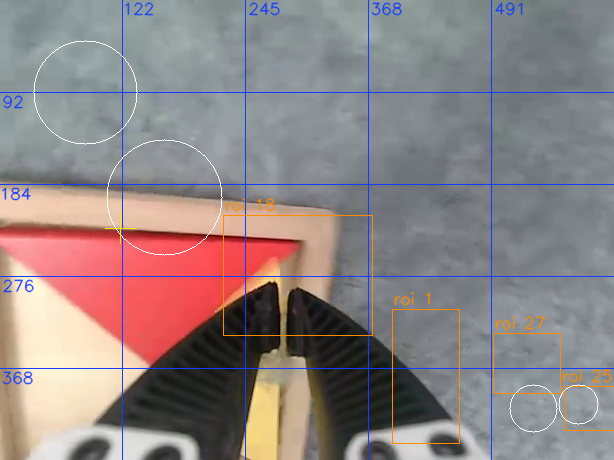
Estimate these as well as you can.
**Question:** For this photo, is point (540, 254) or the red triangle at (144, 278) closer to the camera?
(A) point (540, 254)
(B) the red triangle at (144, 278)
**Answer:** (B)

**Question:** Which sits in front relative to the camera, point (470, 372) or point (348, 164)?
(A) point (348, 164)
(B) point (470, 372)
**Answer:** (A)

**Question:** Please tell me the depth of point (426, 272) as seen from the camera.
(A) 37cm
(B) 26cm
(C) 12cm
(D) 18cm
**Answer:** (D)

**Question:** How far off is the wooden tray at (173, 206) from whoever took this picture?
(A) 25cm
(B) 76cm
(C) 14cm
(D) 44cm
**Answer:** (C)

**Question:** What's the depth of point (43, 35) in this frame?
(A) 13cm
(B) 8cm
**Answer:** (A)

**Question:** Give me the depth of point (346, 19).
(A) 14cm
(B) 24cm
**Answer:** (A)

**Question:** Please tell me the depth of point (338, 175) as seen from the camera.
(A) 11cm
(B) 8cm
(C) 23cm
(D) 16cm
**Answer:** (D)

